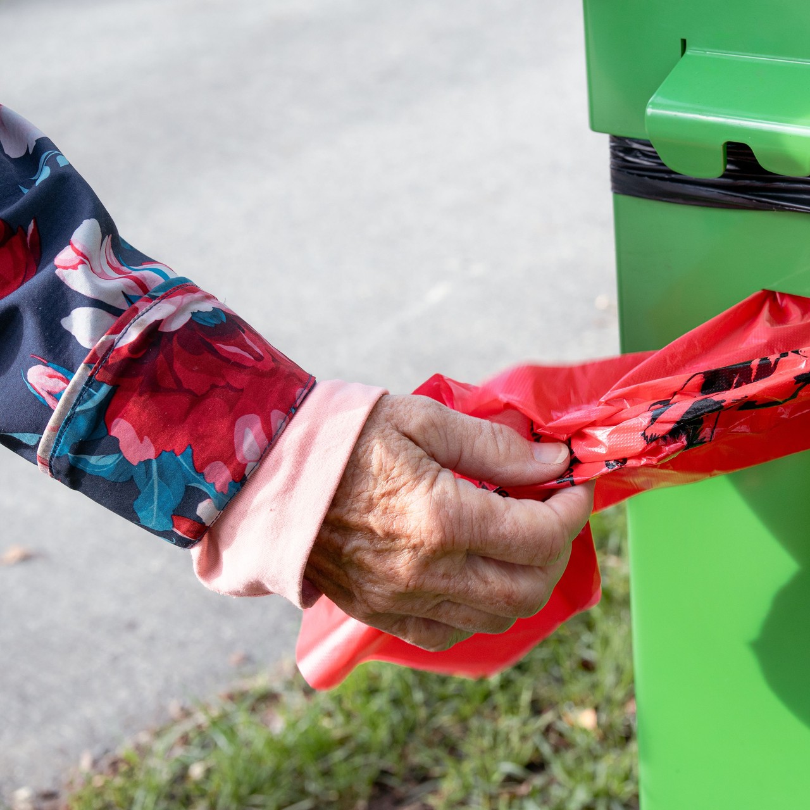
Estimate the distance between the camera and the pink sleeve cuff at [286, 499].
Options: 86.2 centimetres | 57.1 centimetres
57.1 centimetres
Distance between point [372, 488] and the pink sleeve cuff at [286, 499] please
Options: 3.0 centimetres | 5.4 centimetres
3.0 centimetres
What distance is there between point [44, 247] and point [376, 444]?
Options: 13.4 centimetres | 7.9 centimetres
13.4 centimetres
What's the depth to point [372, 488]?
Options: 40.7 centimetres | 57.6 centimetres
57.6 centimetres
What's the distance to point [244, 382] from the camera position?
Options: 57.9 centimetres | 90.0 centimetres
57.9 centimetres
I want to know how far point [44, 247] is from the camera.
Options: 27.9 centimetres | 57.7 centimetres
57.7 centimetres
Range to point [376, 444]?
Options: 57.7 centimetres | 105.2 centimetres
57.7 centimetres
